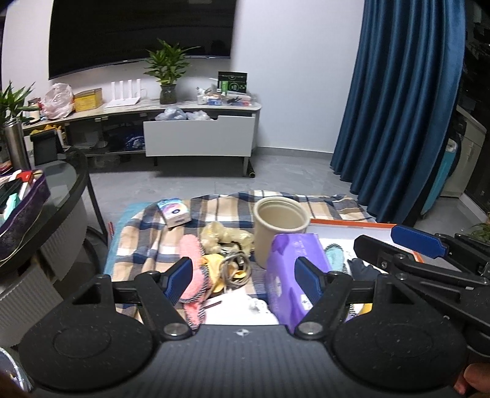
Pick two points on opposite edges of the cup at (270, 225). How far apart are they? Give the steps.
True span ≈ 9.3 cm
Endpoints: (254, 242), (296, 201)
Span in the image = √((296 − 254)² + (242 − 201)²) = 59 px
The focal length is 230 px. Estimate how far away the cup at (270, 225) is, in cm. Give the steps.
Depth = focal length × true span / span in the image = 230 × 9.3 / 59 = 36.3 cm
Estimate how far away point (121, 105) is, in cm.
114.8
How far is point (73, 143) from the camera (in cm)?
109.3
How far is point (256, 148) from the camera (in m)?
1.677
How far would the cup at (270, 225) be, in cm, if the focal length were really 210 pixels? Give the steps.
Depth = focal length × true span / span in the image = 210 × 9.3 / 59 = 33.1 cm
